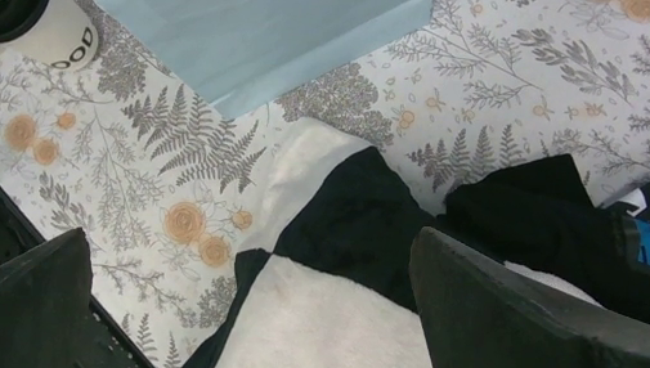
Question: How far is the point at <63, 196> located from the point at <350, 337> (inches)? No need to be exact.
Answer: Looks like 14 in.

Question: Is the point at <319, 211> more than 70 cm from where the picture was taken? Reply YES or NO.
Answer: NO.

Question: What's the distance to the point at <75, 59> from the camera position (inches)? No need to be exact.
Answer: About 21 in.

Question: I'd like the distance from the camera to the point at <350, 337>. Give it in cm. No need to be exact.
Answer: It's about 34 cm away.

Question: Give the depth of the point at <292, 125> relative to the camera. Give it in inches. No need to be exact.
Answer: I'd estimate 20 in.

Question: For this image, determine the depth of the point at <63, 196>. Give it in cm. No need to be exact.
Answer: The depth is 54 cm.

